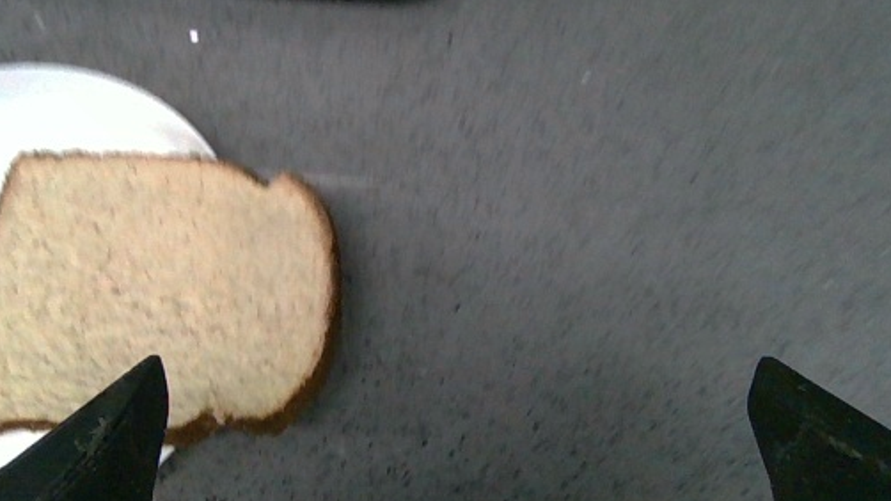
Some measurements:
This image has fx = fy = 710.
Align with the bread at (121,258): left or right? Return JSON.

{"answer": "left"}

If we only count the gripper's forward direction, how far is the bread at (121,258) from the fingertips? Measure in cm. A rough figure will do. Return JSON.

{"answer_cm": 13}

